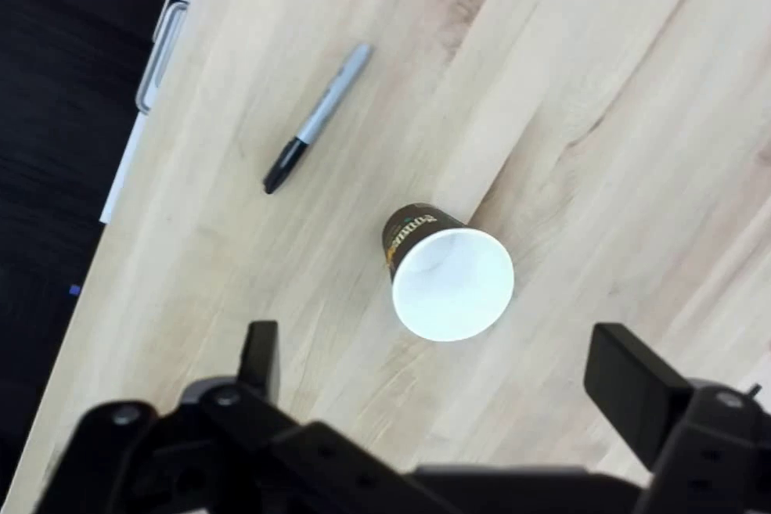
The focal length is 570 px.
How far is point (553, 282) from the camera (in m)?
0.542
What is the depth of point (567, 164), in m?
0.495
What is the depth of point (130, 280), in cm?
49.1
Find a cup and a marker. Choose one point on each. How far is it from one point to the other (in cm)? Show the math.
Cup: at (450, 277), depth ≈ 48.3 cm
Marker: at (318, 116), depth ≈ 44.2 cm
Offset in the image plane ≈ 16.5 cm
Depth offset = 48.3 - 44.2 = 4.1 cm
Straight-line distance = √(offset in the image plane² + depth offset²) = √(16.5² + 4.1²) = 17.0 cm
